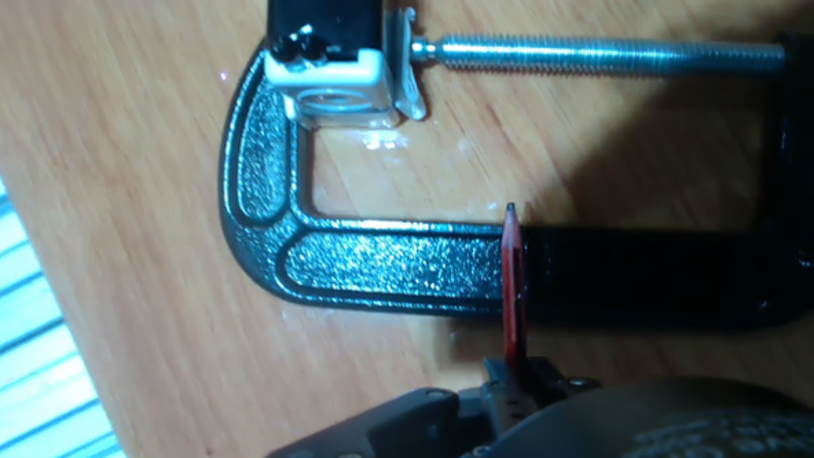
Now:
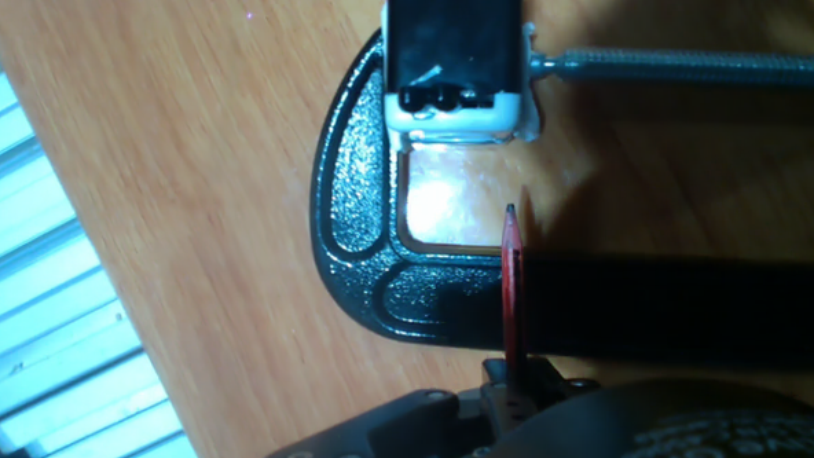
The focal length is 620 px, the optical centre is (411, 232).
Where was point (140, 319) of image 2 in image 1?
[62, 291]
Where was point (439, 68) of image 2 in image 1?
[310, 26]
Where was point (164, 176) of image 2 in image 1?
[88, 154]
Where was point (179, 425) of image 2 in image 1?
[95, 394]
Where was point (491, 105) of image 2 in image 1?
[355, 59]
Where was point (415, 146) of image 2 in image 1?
[320, 126]
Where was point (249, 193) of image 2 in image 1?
[167, 169]
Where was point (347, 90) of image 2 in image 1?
[252, 70]
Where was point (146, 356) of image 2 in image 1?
[66, 327]
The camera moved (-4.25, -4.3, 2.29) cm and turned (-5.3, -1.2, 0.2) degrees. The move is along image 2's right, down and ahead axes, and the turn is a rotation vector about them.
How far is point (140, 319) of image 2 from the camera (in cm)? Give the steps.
Match in image 1: (62, 291)
Lens distortion: small
With the camera's turn undone = (62, 291) rotated by (5.3, 1.2, -0.2) degrees = (81, 234)
Parallax in y = 234 - 319 = -85 px
Pixels from centre = 234 - 232 = 2 px
Depth = (focal length × move down - pixels from centre × move ahead) / parallax = (620 × (-4.3) - 2 × 2.29) / (-85) = (-2666 - 4.58) / (-85) = -2670.58 / (-85) = 31.4 cm
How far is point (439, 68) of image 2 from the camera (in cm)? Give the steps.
Match in image 1: (310, 26)
Lens distortion: small
With the camera's turn undone = (310, 26) rotated by (5.3, 1.2, -0.2) degrees = (319, -39)
Parallax in x = 319 - 439 = -120 px
Pixels from centre = 319 - 411 = -92 px
Depth = (focal length × move right - pixels from centre × move ahead) / parallax = (620 × (-4.25) - (-92) × 2.29) / (-120) = (-2635 - (-210.68)) / (-120) = -2424.32 / (-120) = 20.2 cm
